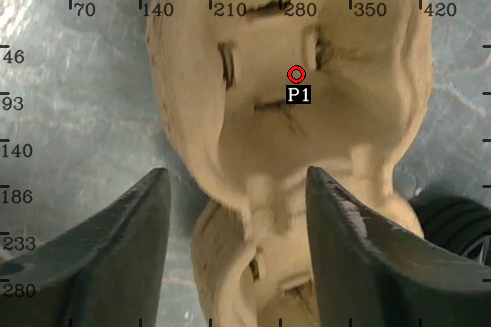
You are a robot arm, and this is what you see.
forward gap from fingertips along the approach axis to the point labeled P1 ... 70 mm
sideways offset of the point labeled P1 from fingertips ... Right by 27 mm
